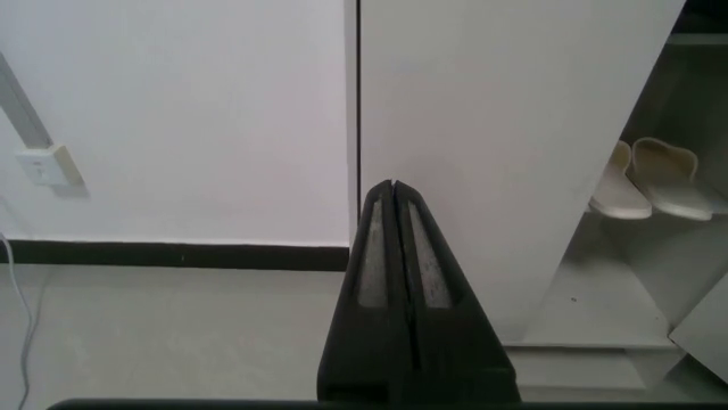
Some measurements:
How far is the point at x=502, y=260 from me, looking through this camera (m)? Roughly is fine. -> ~0.43 m
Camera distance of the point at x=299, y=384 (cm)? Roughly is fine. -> ~64 cm
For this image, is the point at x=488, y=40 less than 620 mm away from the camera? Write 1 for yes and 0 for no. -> 1
